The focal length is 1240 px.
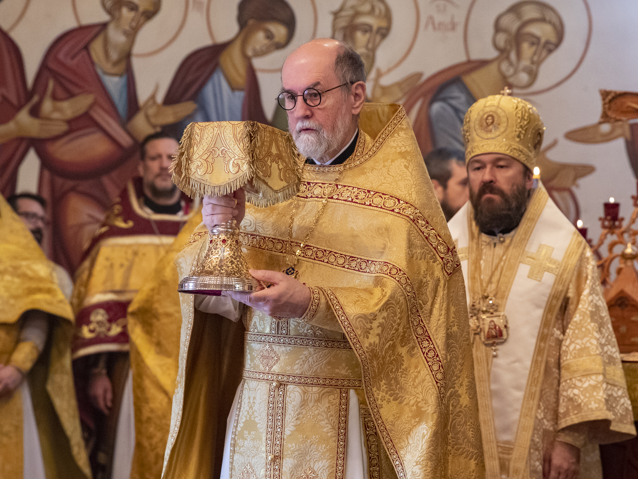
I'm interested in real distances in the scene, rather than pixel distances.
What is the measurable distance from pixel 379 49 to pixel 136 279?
8.35 feet

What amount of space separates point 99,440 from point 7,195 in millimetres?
1596

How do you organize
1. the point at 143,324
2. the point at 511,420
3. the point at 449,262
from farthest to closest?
the point at 143,324 > the point at 511,420 > the point at 449,262

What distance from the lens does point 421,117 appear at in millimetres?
8136

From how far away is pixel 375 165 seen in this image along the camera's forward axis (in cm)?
389

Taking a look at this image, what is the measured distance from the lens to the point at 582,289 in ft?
16.5

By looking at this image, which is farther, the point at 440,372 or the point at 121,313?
the point at 121,313

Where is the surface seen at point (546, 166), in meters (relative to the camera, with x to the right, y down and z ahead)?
(1.48, -0.48, 8.00)

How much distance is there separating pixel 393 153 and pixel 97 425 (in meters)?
3.80

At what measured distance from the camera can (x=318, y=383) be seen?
12.2 feet

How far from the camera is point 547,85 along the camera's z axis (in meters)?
8.15

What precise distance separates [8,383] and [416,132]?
324 centimetres

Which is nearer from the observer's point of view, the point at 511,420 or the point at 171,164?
the point at 171,164

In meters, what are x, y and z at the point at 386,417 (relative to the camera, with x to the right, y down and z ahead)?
(0.20, 0.52, 3.65)

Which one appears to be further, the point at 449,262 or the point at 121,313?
the point at 121,313

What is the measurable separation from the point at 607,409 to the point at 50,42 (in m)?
4.52

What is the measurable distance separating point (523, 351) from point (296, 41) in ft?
12.4

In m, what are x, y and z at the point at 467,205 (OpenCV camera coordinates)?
(0.66, -0.15, 5.48)

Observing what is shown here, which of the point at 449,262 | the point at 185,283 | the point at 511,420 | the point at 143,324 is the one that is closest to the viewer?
the point at 185,283

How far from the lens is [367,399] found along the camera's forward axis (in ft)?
12.0

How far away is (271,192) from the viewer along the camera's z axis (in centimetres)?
346

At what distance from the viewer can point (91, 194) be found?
7.73m

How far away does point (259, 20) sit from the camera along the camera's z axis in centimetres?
819
